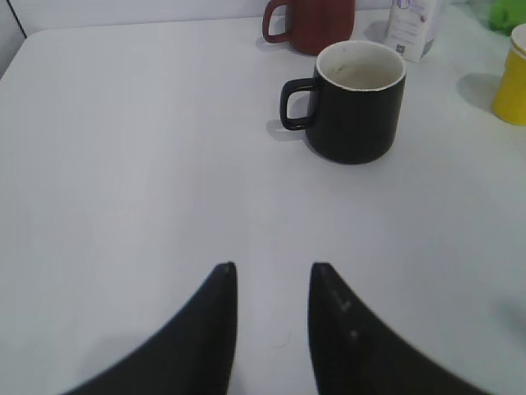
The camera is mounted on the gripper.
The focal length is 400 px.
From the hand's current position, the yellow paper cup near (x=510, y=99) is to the right.
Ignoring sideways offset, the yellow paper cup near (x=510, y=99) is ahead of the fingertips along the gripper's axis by thirty-two centimetres.
